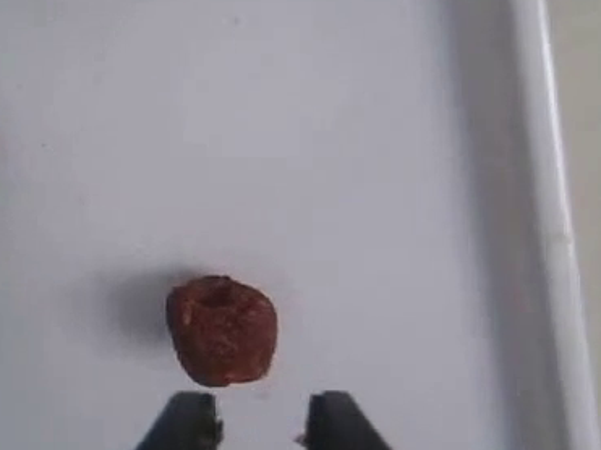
Can you tell me which is farther away, the tray near x=391, y=115 or the point at x=217, y=437?
[A] the tray near x=391, y=115
[B] the point at x=217, y=437
-> [B]
What's the z-distance of the point at x=15, y=127 from the camera?
[A] 116cm
[B] 20cm
[C] 64cm
[D] 35cm
-> [B]
What's the z-distance of the point at x=149, y=331 from the camera?
[A] 10cm
[B] 20cm
[C] 42cm
-> [B]
How far does the camera sit from the point at x=342, y=256?
[A] 41cm
[B] 19cm
[C] 28cm
-> [B]
Estimate the camera's range to the point at x=454, y=47.
[A] 31cm
[B] 17cm
[C] 10cm
-> [B]
